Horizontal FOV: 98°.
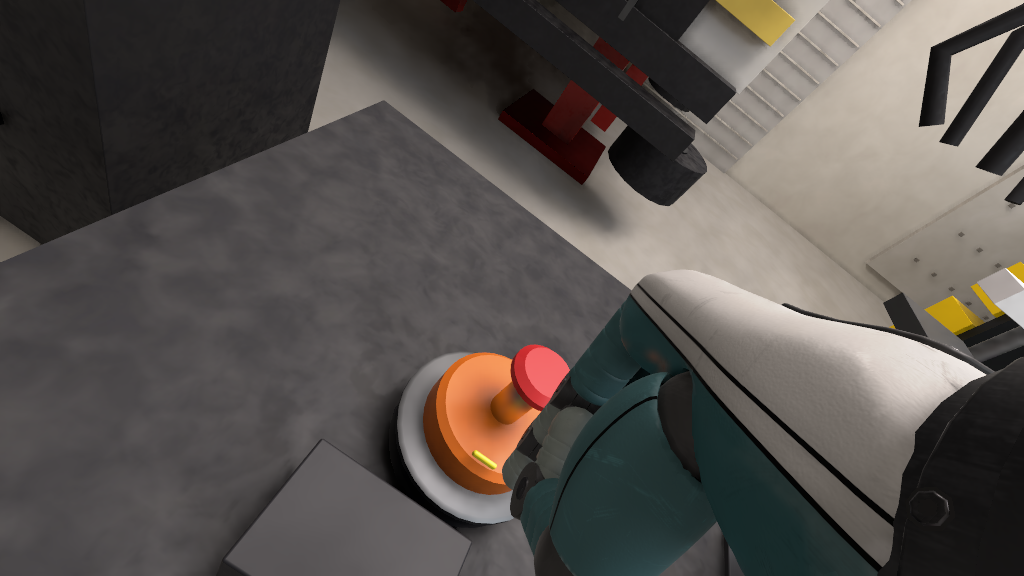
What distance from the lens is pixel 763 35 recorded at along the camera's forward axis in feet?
5.221

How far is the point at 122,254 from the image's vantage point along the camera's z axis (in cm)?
39.2

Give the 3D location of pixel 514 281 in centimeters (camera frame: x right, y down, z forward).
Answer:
(0.4, -0.9, 64.0)

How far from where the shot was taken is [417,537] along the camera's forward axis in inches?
12.71

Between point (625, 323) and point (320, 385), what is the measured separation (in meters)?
0.366

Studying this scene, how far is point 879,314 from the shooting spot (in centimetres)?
459.2

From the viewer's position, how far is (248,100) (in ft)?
3.506

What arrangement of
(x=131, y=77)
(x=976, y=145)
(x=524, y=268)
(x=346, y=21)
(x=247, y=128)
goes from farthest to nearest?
(x=976, y=145)
(x=346, y=21)
(x=247, y=128)
(x=131, y=77)
(x=524, y=268)

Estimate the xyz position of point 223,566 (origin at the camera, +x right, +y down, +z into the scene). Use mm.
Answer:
(-175, 169, 270)

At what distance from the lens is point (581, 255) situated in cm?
77.1

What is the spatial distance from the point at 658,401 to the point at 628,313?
41 millimetres

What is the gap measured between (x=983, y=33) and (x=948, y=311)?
2260 millimetres

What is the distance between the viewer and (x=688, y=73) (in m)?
1.727

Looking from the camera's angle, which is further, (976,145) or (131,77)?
(976,145)

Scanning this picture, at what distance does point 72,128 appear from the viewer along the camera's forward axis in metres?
0.818

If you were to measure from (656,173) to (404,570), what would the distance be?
7.325ft

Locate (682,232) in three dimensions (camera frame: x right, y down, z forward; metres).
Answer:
(1.245, -0.405, 3.250)

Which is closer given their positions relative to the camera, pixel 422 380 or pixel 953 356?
pixel 953 356

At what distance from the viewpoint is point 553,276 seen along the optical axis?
2.277 feet

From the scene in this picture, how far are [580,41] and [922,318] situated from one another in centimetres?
151.4

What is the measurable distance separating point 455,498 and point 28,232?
1417 mm

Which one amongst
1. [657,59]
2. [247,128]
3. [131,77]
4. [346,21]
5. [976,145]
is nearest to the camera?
[131,77]

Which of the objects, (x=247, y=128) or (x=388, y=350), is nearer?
(x=388, y=350)
